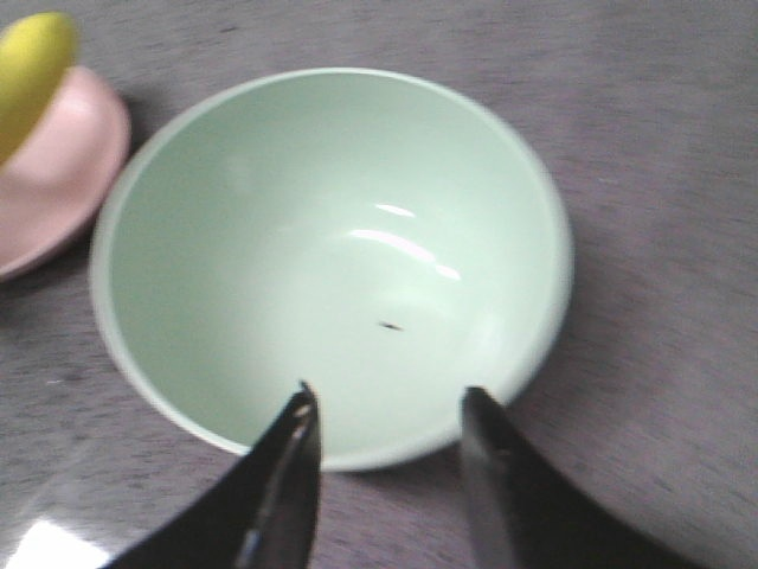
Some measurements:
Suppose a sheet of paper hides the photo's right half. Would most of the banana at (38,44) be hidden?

no

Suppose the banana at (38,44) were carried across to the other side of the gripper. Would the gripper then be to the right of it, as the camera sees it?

no

